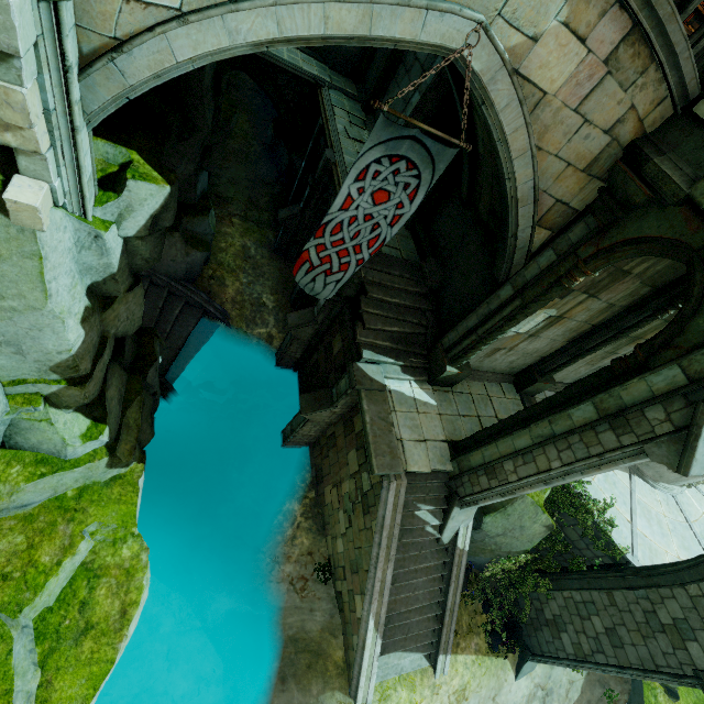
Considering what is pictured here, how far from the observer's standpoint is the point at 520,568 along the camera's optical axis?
42.9ft

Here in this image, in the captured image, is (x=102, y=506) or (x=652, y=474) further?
(x=652, y=474)

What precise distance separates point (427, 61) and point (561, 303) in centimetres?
1094

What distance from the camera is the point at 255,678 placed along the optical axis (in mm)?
9758

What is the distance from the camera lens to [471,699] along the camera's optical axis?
10695 millimetres

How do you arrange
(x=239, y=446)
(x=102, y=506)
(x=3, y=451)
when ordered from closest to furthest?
(x=3, y=451) < (x=102, y=506) < (x=239, y=446)

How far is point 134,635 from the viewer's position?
9234 mm

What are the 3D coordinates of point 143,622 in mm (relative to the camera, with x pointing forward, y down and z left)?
(9438, 7240, 5589)

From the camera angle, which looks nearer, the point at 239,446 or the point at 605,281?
the point at 605,281

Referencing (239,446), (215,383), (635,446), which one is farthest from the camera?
(215,383)

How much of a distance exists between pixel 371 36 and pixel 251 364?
11.9 metres

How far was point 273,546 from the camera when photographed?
37.1ft

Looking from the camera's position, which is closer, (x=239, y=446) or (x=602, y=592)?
(x=602, y=592)

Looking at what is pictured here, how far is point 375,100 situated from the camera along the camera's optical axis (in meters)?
5.00

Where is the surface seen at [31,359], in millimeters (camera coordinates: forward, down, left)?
(6121, 124, 5576)

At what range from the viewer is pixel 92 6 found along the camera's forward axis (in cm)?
409

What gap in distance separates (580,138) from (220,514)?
13.4 m

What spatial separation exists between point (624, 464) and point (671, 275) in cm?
563

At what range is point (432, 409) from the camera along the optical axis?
10.4 meters

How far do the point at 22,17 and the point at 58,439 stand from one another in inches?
259

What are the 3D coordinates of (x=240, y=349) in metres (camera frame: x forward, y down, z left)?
(14.62, -0.11, 4.64)

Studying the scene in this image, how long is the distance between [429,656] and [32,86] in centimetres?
1455

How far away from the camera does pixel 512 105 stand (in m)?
5.57
